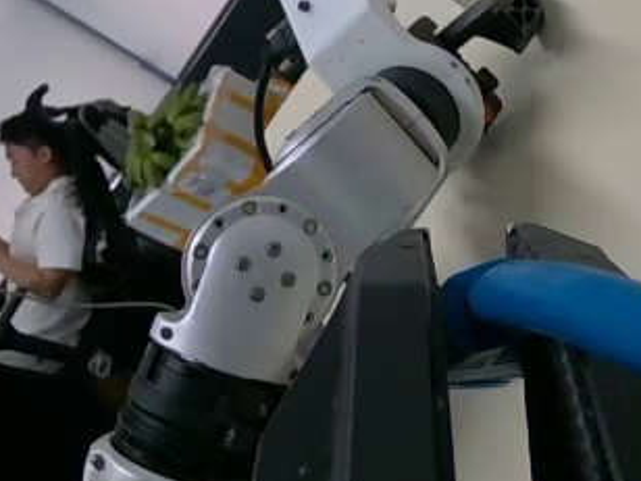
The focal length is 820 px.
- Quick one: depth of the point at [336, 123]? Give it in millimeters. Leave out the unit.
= 315
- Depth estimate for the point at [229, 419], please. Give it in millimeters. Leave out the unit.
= 305
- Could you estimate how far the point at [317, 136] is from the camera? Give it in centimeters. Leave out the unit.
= 31.8
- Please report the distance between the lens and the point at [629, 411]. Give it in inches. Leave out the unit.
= 2.5
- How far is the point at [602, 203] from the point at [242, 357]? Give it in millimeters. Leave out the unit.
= 147
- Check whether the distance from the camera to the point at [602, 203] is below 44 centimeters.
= Yep
